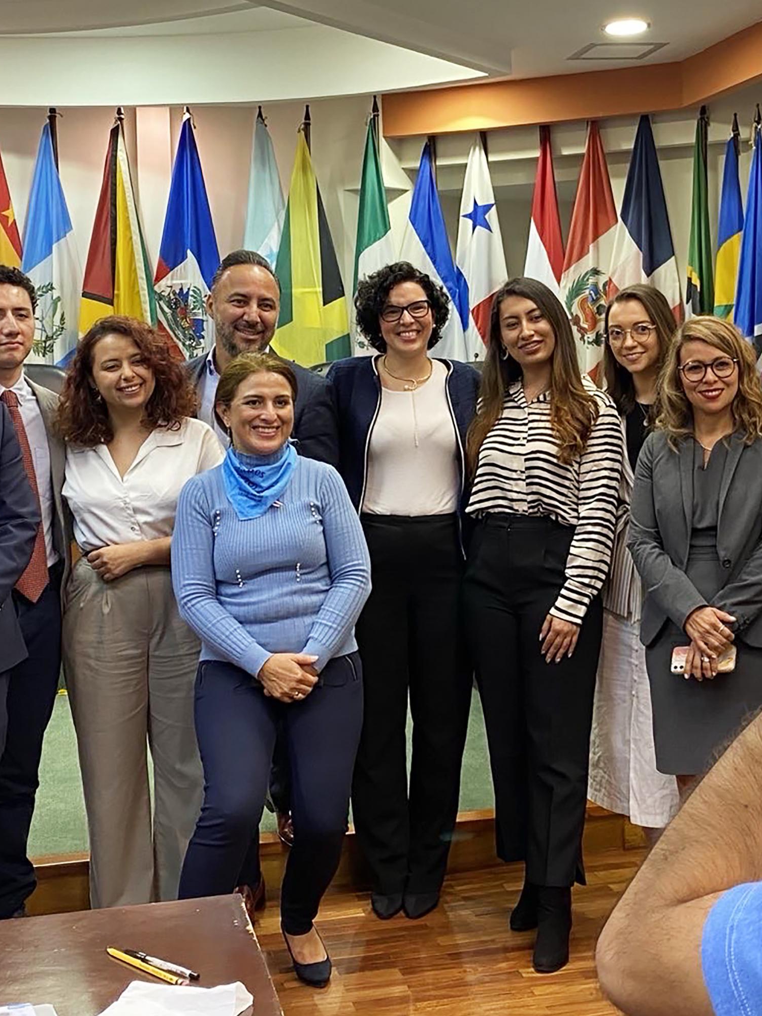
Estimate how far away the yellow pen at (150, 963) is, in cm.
148.0
